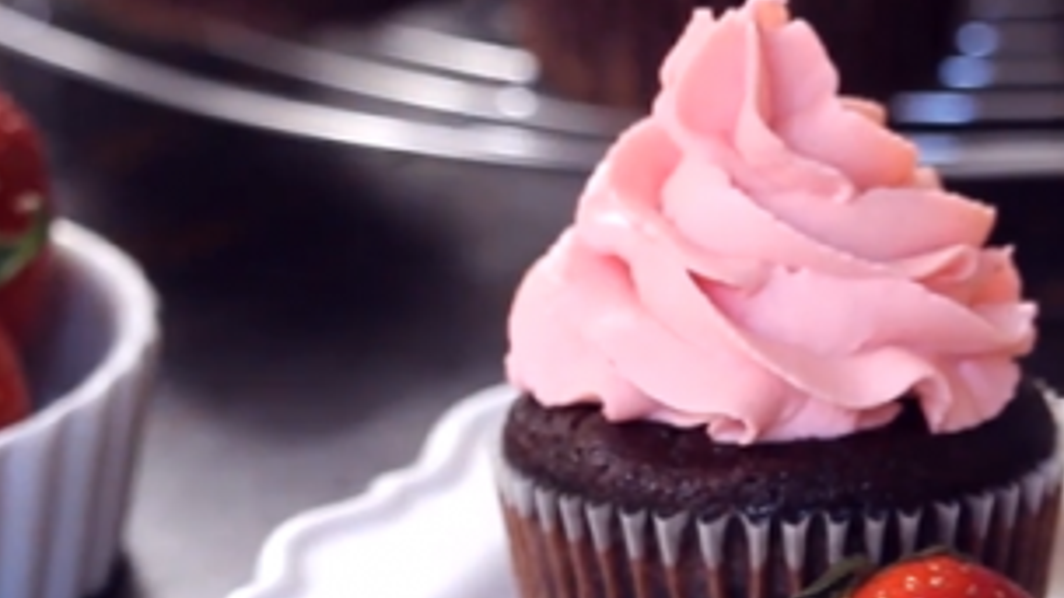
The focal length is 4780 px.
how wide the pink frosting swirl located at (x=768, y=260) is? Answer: 57 mm
